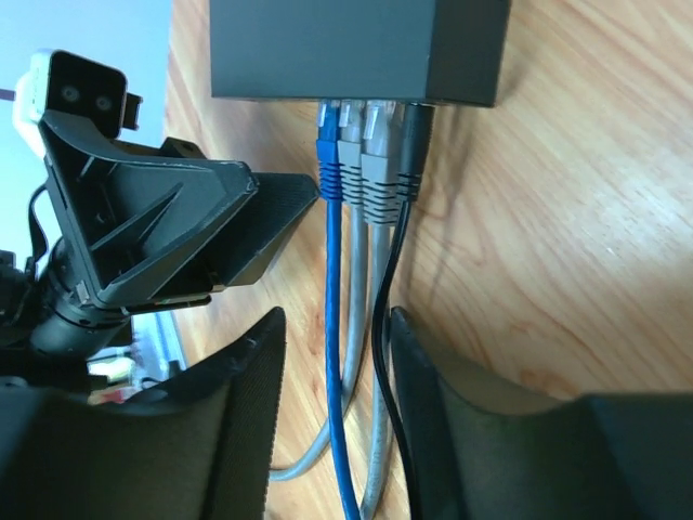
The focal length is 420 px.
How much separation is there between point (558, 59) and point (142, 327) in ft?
2.27

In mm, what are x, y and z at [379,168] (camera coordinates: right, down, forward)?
(11, -27, 126)

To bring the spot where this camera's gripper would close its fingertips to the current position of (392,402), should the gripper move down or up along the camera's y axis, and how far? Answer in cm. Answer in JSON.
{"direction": "down", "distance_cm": 3.2}

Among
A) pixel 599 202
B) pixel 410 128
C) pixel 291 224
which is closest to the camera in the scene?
pixel 599 202

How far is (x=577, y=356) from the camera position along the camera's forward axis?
0.10 meters

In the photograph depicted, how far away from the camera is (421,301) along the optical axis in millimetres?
140

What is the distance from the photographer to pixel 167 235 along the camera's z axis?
173 mm

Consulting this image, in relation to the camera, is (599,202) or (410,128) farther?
(410,128)

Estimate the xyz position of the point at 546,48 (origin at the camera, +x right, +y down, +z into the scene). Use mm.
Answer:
(47, -48, 95)

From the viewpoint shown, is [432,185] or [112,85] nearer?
[432,185]

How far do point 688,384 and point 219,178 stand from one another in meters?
0.15

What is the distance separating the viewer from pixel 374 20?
106 millimetres

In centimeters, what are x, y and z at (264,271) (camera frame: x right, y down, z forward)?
(-4.2, 0.7, 22.7)

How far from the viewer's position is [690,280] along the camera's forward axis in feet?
0.25

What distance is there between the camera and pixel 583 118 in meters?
0.09

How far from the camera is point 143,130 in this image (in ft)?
1.54

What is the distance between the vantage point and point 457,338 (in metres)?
0.13

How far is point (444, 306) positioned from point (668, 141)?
7.1cm

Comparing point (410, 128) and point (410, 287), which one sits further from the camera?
point (410, 287)

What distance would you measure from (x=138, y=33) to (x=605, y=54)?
43.7 centimetres

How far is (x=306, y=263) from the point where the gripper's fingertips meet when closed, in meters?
0.06

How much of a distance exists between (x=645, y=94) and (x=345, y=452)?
0.16 metres

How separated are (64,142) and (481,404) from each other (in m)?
0.21

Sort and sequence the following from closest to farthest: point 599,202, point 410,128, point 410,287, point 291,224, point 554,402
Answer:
point 554,402 → point 599,202 → point 410,128 → point 410,287 → point 291,224

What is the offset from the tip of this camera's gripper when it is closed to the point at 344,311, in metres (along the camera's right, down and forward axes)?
(0.002, 0.003, 0.031)

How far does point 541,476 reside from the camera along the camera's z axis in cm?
4.9

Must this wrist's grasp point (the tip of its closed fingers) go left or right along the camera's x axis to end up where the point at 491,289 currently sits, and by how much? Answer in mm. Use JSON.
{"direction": "right", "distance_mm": 42}
